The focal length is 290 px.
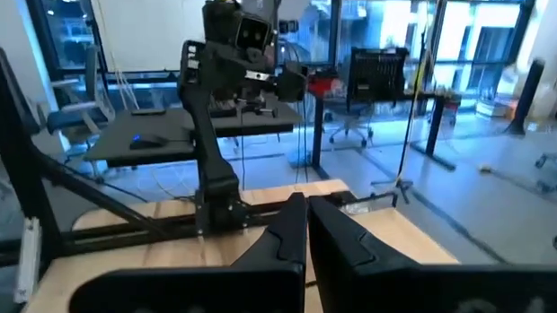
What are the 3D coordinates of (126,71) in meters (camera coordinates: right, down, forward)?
(-1.599, -0.897, 3.082)

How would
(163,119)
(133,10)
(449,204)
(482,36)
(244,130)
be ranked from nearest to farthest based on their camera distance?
(244,130) → (163,119) → (449,204) → (133,10) → (482,36)

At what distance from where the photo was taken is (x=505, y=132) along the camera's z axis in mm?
3860

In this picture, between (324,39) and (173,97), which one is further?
(324,39)

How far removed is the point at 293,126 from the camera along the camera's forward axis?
113.6 cm

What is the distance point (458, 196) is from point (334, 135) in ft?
5.15

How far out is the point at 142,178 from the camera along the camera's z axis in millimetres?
2706

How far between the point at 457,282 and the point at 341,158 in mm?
3146

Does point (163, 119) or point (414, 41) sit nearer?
point (163, 119)

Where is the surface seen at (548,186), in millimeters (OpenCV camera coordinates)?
(2454, 271, 2559)

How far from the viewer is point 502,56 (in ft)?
13.37

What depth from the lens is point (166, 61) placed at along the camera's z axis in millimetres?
3128

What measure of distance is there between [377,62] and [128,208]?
2.18 metres

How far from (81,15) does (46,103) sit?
960mm

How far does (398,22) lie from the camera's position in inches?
141.79

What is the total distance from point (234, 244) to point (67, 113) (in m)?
2.70

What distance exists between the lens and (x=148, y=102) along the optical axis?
3.25 metres

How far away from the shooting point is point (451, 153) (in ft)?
10.70

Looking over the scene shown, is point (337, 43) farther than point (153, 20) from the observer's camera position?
Yes

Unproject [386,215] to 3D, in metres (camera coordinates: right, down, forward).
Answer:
(0.203, 0.111, 0.541)

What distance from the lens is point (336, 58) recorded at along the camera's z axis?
11.918ft

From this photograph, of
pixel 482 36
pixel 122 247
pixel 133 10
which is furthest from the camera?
pixel 482 36

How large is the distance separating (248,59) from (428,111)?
3.95 meters
